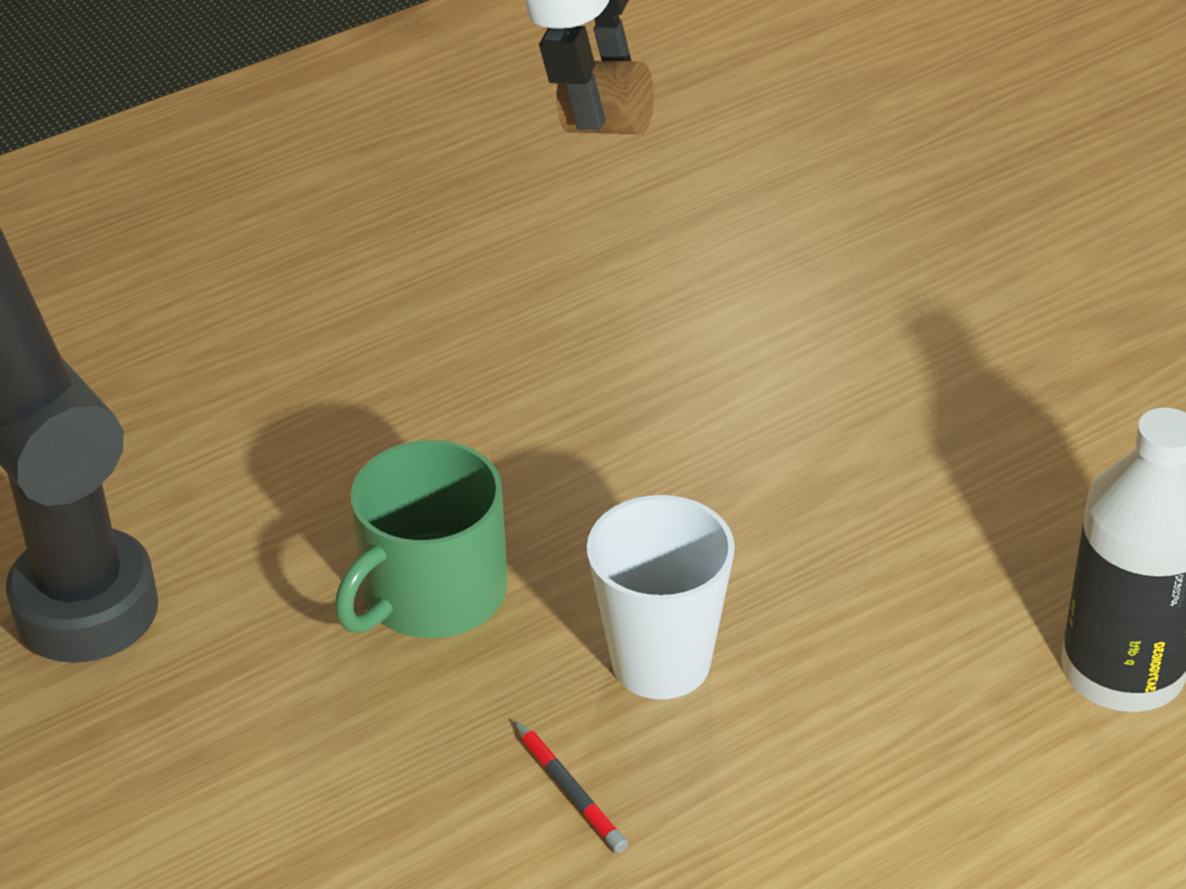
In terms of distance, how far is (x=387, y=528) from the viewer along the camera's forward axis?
1385mm

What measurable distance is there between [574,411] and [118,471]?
0.924 ft

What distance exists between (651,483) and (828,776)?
245 mm

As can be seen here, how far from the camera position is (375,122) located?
5.634ft

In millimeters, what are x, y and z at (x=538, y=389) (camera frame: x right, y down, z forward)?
(-34, -34, 1500)

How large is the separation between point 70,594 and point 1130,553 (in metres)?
0.57

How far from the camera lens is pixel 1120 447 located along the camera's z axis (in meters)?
1.45

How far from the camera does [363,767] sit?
1.28 m

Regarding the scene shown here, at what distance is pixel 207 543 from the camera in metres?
1.41

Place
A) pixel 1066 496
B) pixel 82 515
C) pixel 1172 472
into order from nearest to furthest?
pixel 1172 472 → pixel 82 515 → pixel 1066 496

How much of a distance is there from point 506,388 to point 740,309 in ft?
0.55

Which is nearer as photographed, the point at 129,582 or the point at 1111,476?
the point at 1111,476

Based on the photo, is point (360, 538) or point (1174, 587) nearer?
point (1174, 587)

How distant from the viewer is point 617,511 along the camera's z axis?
128.8cm

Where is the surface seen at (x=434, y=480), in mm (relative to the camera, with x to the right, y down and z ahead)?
(-91, 21, 1374)

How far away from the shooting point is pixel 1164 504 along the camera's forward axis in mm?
1206

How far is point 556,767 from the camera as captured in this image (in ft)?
4.15

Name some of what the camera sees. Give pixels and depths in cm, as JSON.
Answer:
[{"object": "cup", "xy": [660, 563], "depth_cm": 131.9}, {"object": "pen", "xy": [572, 789], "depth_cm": 125.4}]
